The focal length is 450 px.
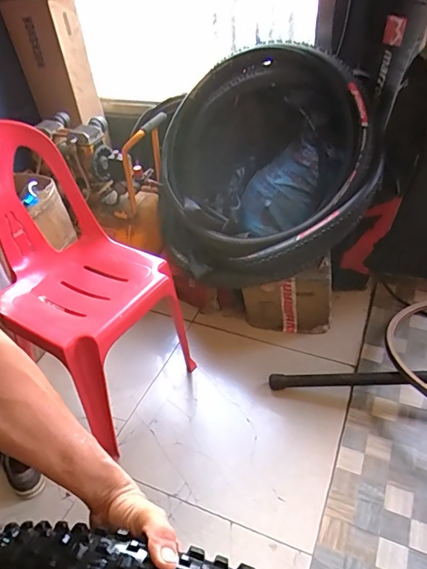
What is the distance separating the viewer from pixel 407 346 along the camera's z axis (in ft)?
4.794

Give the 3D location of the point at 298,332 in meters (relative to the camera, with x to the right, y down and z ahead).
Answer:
(0.297, 0.167, 1.562)

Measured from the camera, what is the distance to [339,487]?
113.9cm

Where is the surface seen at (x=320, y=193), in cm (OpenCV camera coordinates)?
(31.7, -27.1, 133.2)

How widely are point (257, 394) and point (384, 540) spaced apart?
0.502 meters

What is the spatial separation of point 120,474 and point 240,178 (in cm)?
134.6

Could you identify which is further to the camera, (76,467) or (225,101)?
(225,101)

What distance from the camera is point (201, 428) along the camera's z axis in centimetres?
131.5

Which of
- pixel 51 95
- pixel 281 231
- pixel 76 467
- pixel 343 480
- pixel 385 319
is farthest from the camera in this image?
pixel 51 95

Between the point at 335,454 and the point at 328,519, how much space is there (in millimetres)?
170

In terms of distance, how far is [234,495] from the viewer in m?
1.153

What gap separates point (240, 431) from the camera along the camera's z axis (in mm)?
1296

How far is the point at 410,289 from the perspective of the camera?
64.43 inches

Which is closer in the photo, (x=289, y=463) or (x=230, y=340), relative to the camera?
(x=289, y=463)

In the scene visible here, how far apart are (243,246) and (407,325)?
63.1 centimetres

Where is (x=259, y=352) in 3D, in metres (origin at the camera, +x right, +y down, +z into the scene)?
(0.153, 0.225, 1.497)

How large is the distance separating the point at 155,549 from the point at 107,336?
2.290ft

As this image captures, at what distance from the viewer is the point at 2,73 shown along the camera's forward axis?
1.613 meters

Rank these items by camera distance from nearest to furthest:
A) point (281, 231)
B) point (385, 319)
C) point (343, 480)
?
point (343, 480) < point (281, 231) < point (385, 319)

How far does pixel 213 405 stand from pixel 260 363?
0.695ft

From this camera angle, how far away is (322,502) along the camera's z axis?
1.118 meters

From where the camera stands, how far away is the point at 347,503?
1.111 metres

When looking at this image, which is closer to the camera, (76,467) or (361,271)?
(76,467)
